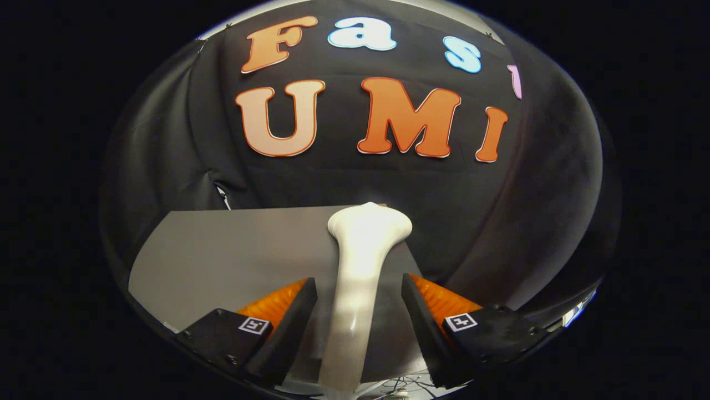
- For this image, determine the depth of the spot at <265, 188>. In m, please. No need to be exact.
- Depth: 0.75 metres.
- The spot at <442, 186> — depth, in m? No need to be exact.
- About 0.68 metres from the camera.
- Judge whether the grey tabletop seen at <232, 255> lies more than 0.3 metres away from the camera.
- No
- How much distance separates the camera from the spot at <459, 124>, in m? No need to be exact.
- Somewhere near 0.53 metres.
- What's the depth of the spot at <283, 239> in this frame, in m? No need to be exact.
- Depth: 0.25 metres.
